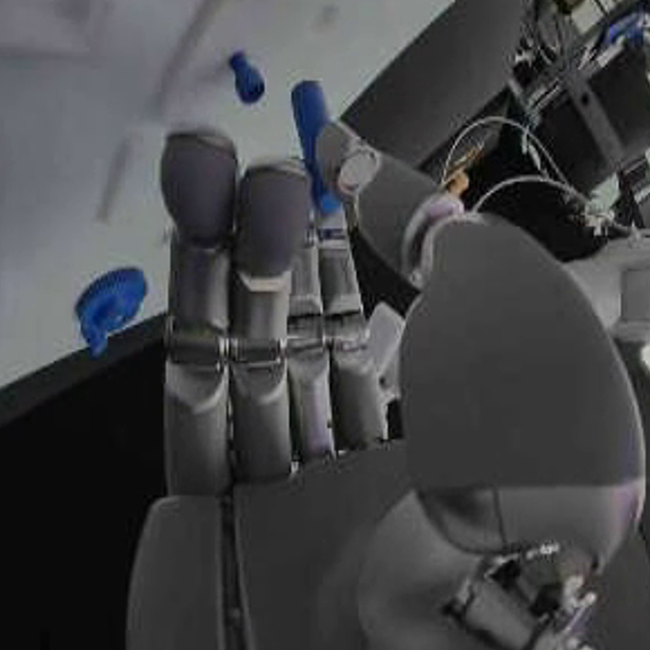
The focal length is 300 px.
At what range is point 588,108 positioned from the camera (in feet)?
2.21

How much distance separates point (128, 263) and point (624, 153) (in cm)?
135.7

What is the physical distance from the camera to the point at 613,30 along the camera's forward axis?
0.49 m

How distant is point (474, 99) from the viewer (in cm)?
42.0

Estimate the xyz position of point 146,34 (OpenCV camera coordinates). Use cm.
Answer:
(-7.6, -8.6, 8.7)

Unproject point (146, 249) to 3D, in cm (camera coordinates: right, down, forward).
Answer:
(-14.2, -4.2, 21.8)

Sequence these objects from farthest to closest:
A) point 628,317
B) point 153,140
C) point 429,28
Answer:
point 628,317 → point 429,28 → point 153,140

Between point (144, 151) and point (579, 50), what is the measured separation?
4.070 feet

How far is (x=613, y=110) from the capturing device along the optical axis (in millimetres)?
620

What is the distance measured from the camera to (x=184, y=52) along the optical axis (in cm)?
10.5

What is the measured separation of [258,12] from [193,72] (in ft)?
0.12

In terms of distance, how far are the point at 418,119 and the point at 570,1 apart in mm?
1156

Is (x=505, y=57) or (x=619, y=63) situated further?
(x=619, y=63)

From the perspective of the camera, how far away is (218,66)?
0.12 m

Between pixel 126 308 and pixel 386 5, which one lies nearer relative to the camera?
pixel 386 5

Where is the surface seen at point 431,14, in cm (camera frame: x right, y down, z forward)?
(7.5, -19.2, 17.1)

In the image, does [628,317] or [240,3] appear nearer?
[240,3]

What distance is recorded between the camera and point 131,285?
21.9cm

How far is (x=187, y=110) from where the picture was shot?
13.3 centimetres

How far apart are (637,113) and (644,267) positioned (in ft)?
3.00

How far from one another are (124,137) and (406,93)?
0.897 ft

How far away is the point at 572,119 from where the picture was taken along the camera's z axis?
74.0 cm

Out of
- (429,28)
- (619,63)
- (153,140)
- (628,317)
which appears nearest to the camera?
(153,140)
